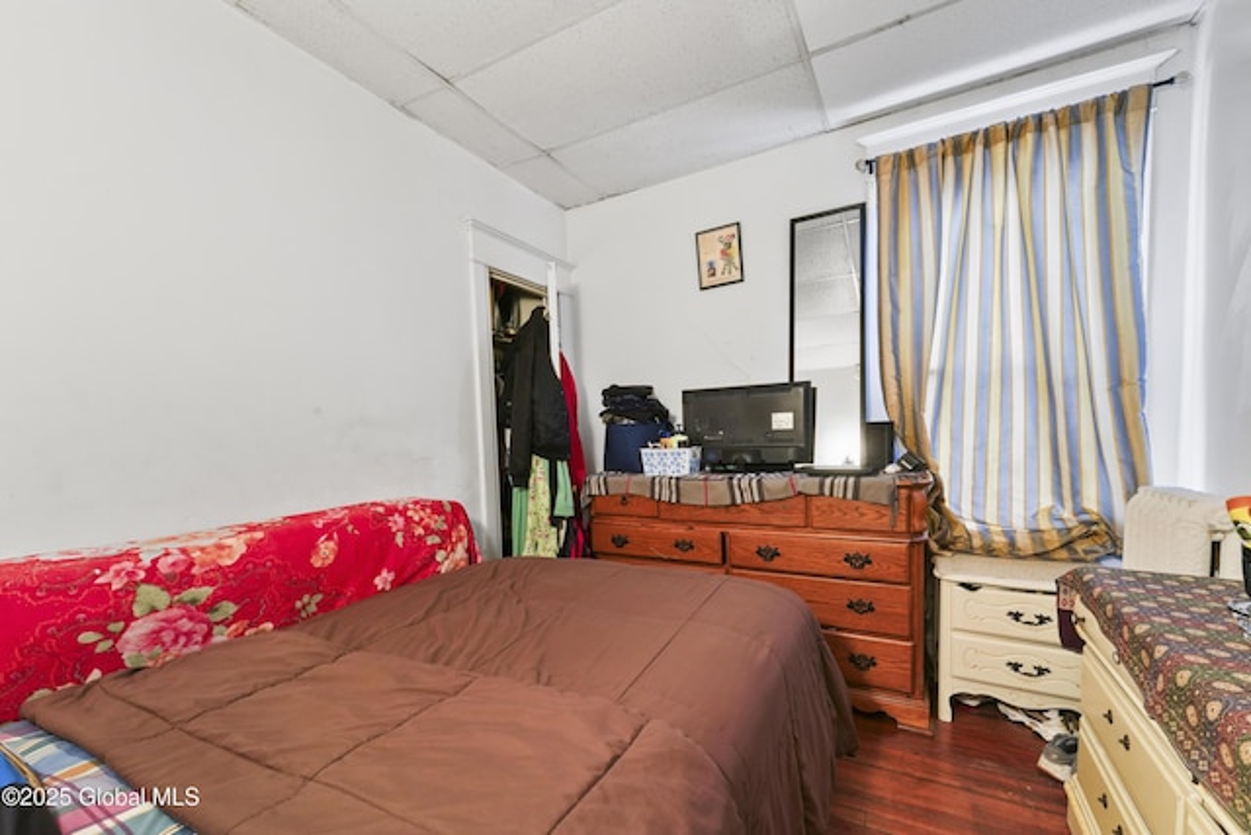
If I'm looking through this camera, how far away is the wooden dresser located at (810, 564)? 6.6 feet
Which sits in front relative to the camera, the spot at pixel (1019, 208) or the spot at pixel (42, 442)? the spot at pixel (42, 442)
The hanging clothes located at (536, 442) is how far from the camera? 7.8 feet
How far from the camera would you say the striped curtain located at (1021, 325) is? 6.6 feet
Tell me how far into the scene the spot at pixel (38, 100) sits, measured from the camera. 4.4 feet
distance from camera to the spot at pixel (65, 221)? 4.5 feet
